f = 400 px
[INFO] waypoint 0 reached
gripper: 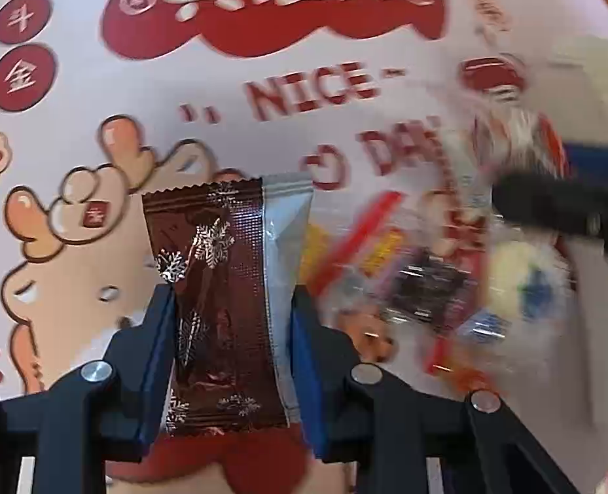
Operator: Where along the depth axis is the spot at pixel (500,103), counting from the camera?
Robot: 0.297 metres, roughly.
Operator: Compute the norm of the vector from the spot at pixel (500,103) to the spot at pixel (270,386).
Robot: Around 0.299 metres.
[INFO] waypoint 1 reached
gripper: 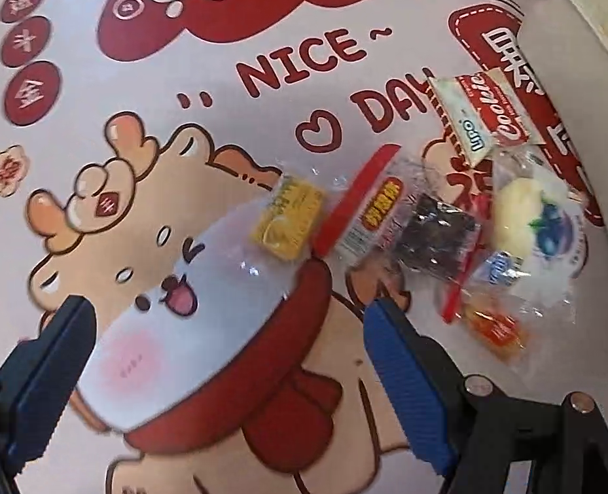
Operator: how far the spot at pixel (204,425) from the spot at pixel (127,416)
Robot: That's roughly 0.043 metres.
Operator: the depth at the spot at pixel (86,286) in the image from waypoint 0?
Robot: The camera is 0.190 metres from the spot at pixel (86,286) in the image from waypoint 0.
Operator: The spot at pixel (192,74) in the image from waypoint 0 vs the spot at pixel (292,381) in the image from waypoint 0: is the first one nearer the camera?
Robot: No
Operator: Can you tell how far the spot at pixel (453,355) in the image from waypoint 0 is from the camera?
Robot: Close to 0.207 metres.
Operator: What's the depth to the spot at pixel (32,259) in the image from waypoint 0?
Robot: About 0.185 metres.
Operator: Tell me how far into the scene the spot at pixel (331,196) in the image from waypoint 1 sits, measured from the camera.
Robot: It's 0.226 metres away.
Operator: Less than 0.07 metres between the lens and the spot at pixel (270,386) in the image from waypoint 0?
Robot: No
